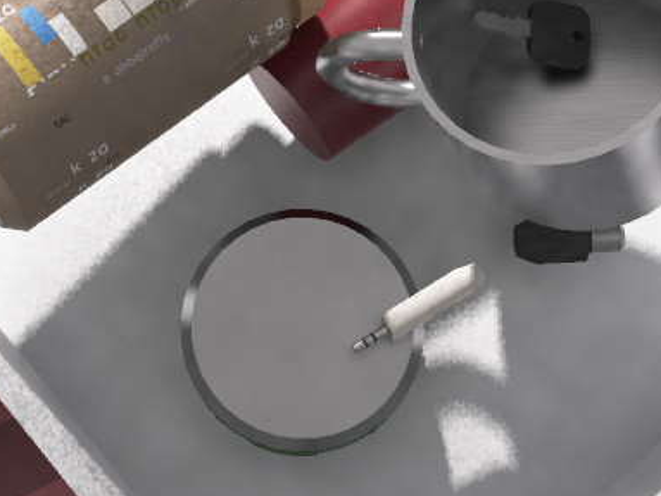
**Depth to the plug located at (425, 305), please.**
50.0 cm.

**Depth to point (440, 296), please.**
50.0 cm.

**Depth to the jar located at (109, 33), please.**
44.3 cm.

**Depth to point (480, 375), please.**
54.1 cm.

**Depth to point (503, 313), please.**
54.6 cm.

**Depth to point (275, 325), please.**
50.7 cm.

